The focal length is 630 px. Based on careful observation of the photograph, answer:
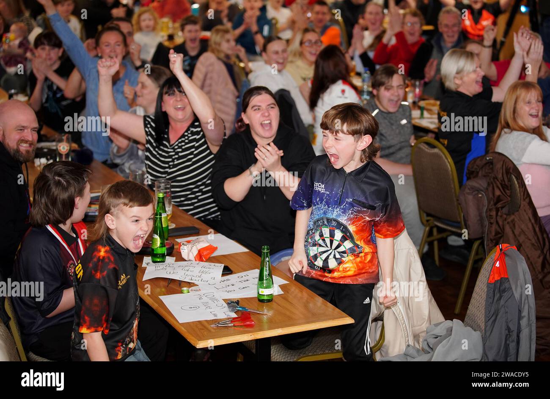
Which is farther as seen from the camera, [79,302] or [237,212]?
[237,212]

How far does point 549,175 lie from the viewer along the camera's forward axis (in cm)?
376

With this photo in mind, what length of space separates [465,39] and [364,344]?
20.9ft

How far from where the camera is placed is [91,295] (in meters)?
2.21

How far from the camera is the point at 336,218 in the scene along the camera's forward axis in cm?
272

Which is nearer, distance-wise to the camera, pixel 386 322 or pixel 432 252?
pixel 386 322

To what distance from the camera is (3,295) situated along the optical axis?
242 cm

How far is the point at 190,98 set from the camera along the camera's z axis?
3664 millimetres

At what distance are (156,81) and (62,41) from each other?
3.97 ft

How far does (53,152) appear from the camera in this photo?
4473 mm

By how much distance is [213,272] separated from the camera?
2703 millimetres

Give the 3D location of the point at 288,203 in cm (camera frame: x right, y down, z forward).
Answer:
(7, 2, 343)

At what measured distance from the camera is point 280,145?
3424 millimetres

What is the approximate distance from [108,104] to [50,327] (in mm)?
1715

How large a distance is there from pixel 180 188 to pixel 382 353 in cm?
167

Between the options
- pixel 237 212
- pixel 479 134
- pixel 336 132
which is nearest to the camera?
pixel 336 132

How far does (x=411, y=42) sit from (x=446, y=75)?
2935 millimetres

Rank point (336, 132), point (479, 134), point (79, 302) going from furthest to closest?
point (479, 134) → point (336, 132) → point (79, 302)

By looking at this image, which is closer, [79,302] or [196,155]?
[79,302]

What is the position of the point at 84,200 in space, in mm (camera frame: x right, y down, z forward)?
(-826, 6, 2740)

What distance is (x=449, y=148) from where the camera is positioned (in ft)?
15.0

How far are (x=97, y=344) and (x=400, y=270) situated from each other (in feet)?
4.46

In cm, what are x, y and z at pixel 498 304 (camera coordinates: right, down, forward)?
(82, 39, 232)
